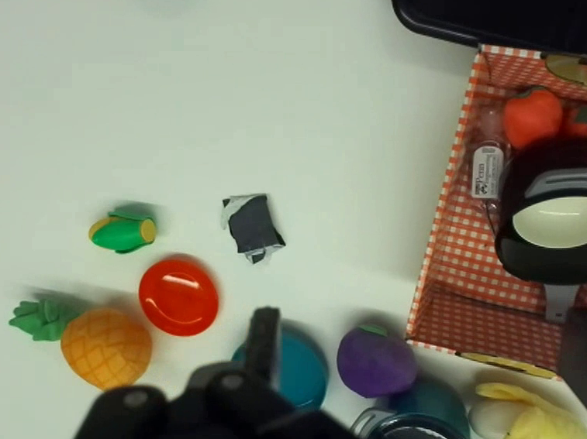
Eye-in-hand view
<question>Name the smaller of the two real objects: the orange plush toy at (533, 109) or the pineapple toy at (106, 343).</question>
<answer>orange plush toy</answer>
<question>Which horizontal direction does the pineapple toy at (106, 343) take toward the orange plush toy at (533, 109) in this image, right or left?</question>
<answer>right</answer>
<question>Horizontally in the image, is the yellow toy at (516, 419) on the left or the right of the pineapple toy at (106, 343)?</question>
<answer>right</answer>
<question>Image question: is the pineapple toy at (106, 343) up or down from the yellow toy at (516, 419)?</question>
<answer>up</answer>
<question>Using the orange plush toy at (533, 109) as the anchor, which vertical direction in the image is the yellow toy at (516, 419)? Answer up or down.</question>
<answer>down</answer>
